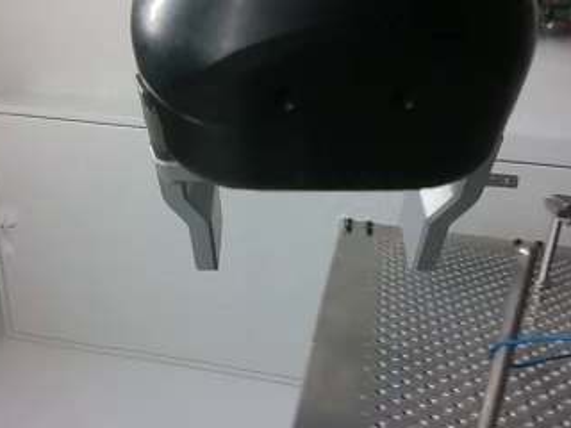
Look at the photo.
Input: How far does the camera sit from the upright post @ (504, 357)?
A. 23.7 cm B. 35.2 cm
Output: B
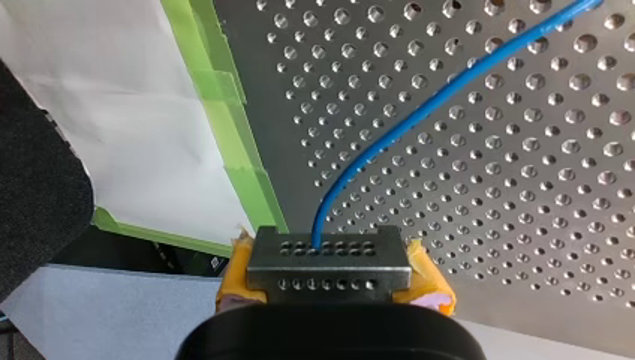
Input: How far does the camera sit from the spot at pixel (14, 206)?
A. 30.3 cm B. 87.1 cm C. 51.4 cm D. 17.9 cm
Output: C
